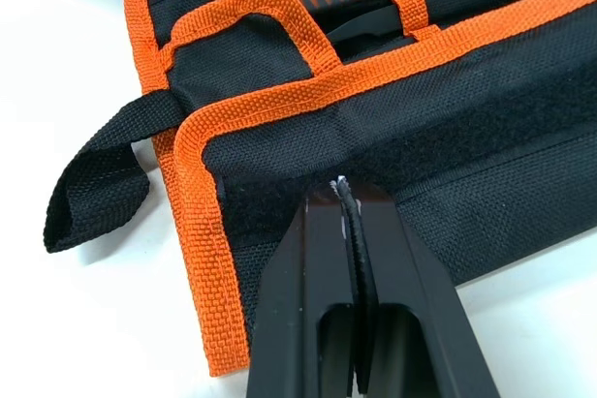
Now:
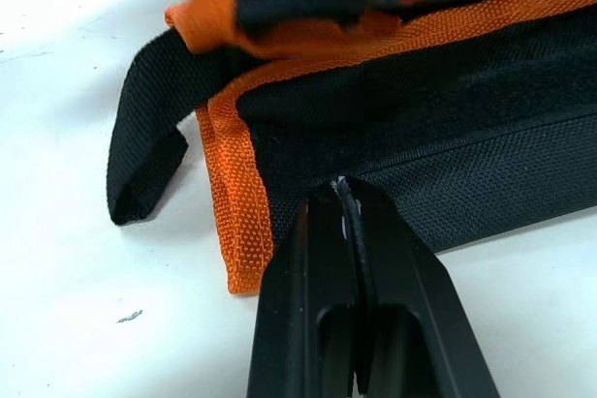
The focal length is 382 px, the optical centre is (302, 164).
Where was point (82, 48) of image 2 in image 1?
out of view
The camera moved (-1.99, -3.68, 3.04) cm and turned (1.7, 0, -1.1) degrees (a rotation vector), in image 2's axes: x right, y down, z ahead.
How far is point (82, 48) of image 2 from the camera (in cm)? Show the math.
In image 1: out of view, so can't triangulate
Estimated depth: about 13.2 cm
